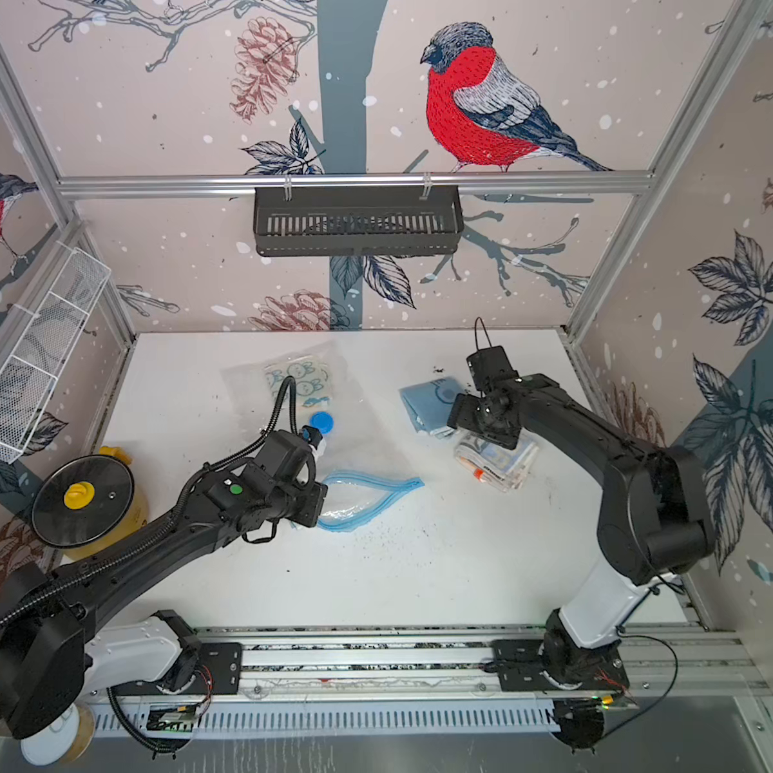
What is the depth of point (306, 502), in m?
0.721
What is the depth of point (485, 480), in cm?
95.5
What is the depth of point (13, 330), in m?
0.762
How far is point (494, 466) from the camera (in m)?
0.955
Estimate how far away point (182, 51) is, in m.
0.800
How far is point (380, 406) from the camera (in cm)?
107.0
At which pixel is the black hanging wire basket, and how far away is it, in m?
(288, 221), 0.954 m
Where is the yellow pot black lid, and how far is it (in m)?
(82, 498), 0.790 m
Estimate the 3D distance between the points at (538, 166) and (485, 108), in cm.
17.0
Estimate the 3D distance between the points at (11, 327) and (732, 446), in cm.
118.3
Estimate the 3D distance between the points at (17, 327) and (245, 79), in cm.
57.8
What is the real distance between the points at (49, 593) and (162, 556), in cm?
10.4
